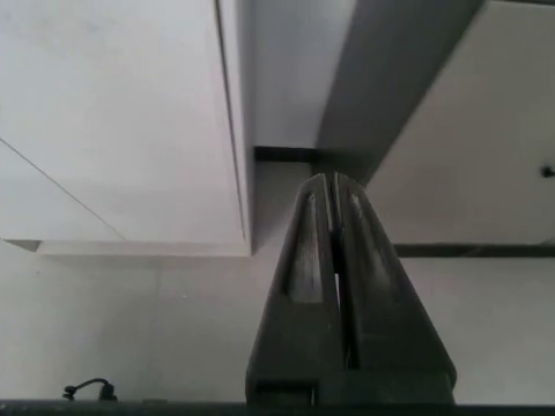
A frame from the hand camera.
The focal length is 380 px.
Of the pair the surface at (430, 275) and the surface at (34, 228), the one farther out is the surface at (430, 275).
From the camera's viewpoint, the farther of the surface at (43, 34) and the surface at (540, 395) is the surface at (540, 395).
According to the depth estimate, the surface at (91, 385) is 85.9 cm from the camera.
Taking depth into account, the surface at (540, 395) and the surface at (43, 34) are 116.8 cm apart.
